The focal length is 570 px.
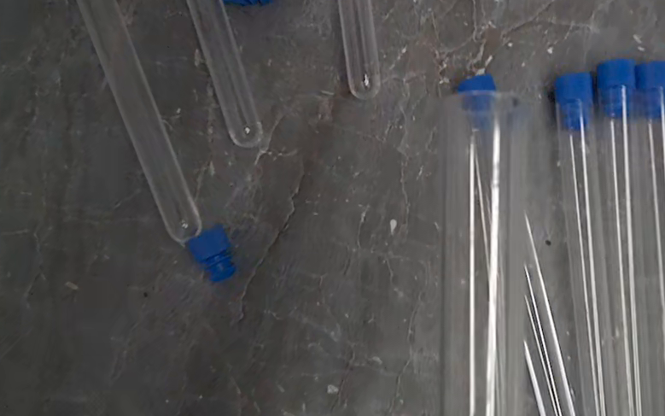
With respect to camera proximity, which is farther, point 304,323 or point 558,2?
point 304,323

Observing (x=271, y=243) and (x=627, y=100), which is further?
(x=271, y=243)

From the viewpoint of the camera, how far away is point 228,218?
272mm

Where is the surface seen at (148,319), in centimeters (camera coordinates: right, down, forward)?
(-7.6, 4.6, 28.2)

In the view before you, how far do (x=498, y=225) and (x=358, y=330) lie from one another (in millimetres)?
74

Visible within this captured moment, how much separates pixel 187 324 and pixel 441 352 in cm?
11.4

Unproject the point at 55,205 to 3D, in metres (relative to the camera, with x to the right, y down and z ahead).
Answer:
(-0.119, -0.001, 0.297)

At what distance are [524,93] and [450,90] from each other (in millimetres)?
32

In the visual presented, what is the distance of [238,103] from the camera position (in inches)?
10.56

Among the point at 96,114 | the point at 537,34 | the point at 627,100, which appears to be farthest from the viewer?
the point at 96,114

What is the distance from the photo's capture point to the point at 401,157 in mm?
248

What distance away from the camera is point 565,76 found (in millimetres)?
216

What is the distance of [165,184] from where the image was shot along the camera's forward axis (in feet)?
0.919

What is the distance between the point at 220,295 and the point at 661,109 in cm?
20.2

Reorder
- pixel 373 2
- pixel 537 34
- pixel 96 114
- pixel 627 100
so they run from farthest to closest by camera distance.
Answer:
pixel 96 114 → pixel 373 2 → pixel 537 34 → pixel 627 100

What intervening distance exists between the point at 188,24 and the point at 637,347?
9.33 inches

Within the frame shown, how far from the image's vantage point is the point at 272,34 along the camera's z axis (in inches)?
10.53

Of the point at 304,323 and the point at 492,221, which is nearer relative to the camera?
the point at 492,221

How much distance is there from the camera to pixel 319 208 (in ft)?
0.850

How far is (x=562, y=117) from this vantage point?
0.220 m

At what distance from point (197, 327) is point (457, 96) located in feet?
0.488

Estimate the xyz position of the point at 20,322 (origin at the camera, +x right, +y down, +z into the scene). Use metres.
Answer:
(-0.134, 0.048, 0.301)

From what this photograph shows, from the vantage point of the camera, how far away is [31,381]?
0.299 metres
